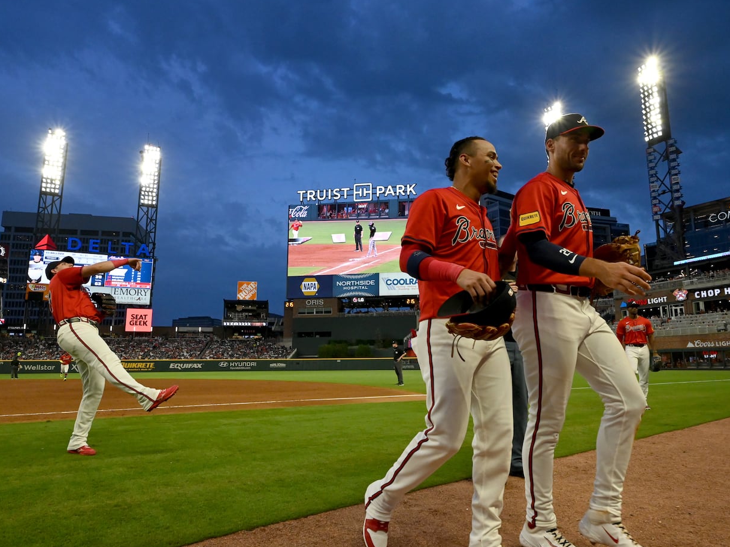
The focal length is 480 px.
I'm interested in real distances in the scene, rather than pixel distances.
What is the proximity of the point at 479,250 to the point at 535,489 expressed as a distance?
1.36 m

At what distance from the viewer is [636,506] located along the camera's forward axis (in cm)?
319

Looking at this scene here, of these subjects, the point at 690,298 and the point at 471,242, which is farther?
the point at 690,298

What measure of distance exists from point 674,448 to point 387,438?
3237 millimetres

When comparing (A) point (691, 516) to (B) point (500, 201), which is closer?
(A) point (691, 516)

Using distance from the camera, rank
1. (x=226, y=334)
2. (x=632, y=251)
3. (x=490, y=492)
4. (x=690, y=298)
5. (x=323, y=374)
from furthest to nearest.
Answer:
(x=226, y=334), (x=690, y=298), (x=323, y=374), (x=632, y=251), (x=490, y=492)

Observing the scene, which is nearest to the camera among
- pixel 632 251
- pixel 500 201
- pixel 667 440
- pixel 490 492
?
pixel 490 492

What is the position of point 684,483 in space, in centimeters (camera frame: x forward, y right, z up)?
(372, 260, -171)

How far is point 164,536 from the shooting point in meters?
2.75

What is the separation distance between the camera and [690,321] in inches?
1494

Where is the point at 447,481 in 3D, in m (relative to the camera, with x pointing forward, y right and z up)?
(3.92, 0.69, -1.73)

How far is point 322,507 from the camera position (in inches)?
127

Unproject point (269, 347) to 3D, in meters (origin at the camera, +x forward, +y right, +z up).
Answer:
(53.12, -10.47, -8.18)

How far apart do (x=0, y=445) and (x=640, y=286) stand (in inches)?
263

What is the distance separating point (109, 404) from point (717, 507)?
10.4m

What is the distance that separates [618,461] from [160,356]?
51.0m

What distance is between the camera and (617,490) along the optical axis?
2.48 metres

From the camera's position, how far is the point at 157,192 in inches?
2161

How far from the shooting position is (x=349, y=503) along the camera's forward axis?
10.9 ft

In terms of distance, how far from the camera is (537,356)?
2.66m

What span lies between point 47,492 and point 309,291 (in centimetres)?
4344

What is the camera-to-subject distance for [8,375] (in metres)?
29.1

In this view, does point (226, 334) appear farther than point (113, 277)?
Yes
